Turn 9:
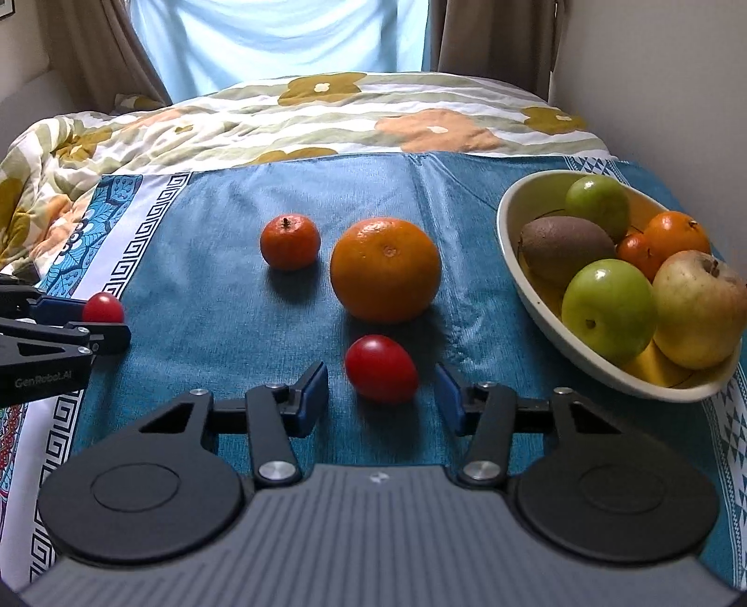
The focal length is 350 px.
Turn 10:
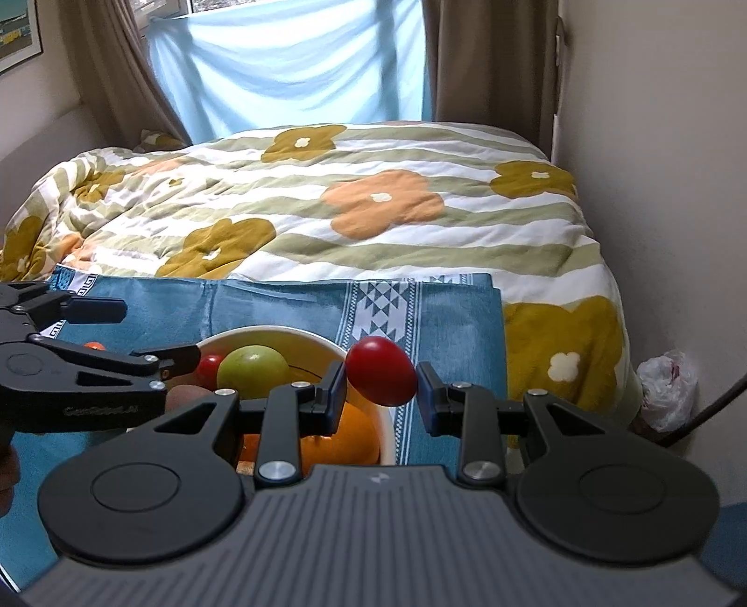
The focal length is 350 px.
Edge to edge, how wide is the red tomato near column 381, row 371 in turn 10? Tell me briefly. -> Just about 3.1 centimetres.
